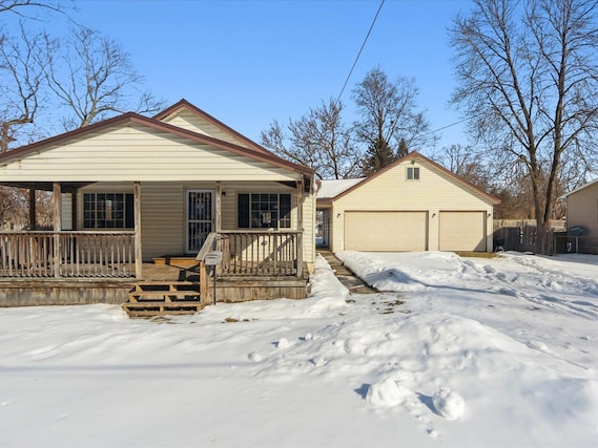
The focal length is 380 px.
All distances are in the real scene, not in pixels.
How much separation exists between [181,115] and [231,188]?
3.03m

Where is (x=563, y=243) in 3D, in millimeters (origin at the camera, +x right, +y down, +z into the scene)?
(14114, 1067, 20947)

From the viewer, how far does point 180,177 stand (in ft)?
26.8

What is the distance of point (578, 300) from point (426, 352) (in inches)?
242

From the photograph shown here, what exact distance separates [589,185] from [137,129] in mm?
22121

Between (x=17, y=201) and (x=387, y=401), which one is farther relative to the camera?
(x=17, y=201)

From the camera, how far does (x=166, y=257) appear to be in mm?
10546

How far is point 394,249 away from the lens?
2038 centimetres

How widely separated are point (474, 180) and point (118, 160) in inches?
1578

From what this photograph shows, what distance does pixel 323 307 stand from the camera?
7462 mm

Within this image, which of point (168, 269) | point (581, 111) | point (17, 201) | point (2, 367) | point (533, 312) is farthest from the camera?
point (581, 111)

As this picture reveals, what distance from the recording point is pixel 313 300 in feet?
26.2

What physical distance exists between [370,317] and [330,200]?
48.6ft

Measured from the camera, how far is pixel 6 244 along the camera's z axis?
26.7ft

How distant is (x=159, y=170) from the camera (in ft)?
26.7

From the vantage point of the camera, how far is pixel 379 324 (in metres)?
5.33

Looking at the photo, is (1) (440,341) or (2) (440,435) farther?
(1) (440,341)

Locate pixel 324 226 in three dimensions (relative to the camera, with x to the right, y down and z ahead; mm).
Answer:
(1746, 148, 26717)

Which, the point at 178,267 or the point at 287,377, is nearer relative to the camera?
the point at 287,377

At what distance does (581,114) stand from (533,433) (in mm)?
25344

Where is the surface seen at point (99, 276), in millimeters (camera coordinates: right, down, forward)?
(-4327, 1139, 8097)

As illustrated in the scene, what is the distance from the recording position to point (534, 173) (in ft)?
81.3

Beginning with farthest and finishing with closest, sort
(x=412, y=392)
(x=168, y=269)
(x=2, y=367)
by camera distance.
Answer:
(x=168, y=269) > (x=2, y=367) > (x=412, y=392)
